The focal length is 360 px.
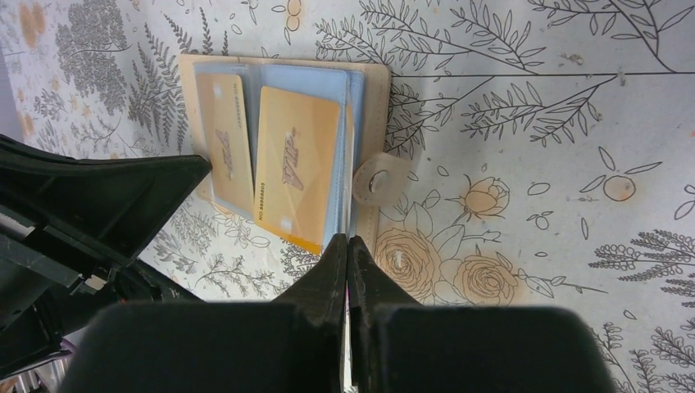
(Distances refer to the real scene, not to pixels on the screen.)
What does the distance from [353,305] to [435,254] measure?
102mm

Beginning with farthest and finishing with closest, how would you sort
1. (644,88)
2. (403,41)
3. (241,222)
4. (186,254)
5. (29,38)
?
(29,38) → (186,254) → (241,222) → (403,41) → (644,88)

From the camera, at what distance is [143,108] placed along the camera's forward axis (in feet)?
0.97

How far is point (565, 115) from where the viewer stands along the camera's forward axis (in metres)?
0.13

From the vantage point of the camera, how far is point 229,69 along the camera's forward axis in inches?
8.28

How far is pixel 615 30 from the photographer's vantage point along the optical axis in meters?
0.12

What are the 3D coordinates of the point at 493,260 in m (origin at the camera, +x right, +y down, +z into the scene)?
(0.063, 0.027, 0.156)

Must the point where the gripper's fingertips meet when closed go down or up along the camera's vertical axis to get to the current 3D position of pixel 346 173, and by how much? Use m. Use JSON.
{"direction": "up", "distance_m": 0.032}

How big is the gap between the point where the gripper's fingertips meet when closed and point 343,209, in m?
0.04

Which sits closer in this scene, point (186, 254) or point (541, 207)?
point (541, 207)

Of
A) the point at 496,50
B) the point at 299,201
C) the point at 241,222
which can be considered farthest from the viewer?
the point at 241,222

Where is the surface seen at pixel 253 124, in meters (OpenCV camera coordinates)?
(-0.057, -0.045, 0.207)

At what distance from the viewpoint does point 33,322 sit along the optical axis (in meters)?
0.33

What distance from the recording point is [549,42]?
0.13 meters

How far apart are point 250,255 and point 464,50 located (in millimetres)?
194

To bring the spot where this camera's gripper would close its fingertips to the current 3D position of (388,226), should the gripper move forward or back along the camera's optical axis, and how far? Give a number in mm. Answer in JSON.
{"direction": "forward", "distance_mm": 35}

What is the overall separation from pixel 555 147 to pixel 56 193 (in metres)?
0.26

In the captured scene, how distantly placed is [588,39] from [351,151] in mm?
103

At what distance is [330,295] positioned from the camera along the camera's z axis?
83 millimetres

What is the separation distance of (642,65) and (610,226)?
55 mm

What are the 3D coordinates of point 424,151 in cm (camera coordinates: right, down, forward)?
(3.4, -2.2, 16.3)

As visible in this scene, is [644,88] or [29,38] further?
[29,38]

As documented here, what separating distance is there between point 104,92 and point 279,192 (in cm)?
24.8

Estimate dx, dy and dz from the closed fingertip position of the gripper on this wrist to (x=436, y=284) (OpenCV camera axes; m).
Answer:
(0.043, 0.023, 0.026)

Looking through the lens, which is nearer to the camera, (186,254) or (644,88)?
(644,88)

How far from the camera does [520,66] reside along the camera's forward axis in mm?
133

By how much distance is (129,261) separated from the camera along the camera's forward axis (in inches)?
8.72
